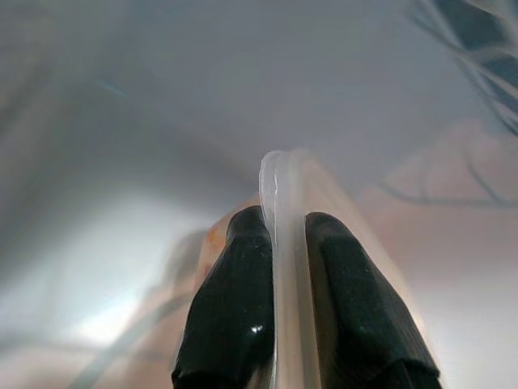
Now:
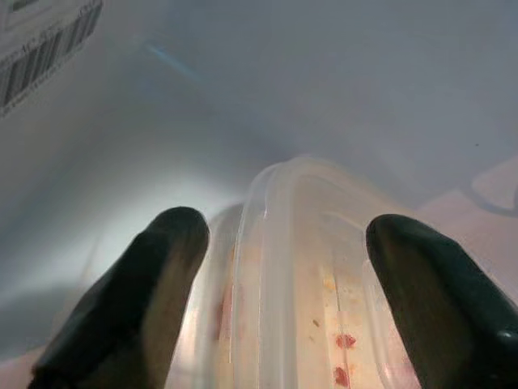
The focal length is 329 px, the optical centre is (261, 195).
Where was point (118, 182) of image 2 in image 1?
[67, 197]
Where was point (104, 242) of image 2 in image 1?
[60, 248]
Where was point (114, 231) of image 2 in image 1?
[68, 238]
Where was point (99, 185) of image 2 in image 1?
[51, 200]
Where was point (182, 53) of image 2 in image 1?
[115, 78]
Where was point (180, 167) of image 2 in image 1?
[123, 179]
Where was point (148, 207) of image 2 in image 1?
[97, 215]
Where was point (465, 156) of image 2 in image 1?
[371, 148]
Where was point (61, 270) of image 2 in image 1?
[25, 274]
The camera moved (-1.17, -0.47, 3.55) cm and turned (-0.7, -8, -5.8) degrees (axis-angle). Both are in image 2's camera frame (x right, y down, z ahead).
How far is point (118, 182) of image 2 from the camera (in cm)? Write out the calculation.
In image 1: (67, 197)
Lens distortion: small
With the camera's turn undone = (67, 197) rotated by (0.7, 8, 5.8) degrees = (125, 177)
Disparity in x = 125 - 118 = 7 px, too small to triangulate
Depth ~ 15.7 cm
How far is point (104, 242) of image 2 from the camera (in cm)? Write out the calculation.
In image 1: (60, 248)
Lens distortion: small
With the camera's turn undone = (60, 248) rotated by (0.7, 8, 5.8) degrees = (115, 223)
Disparity in y = 223 - 242 = -19 px
Pixels from centre = 223 - 195 = 28 px
Depth = (focal length * move down - pixels from centre * move ahead) / disparity = (329 * (-0.47) - 28 * 3.55) / (-19) = (-154.63 - 99.4) / (-19) = -254.03 / (-19) = 13.4 cm
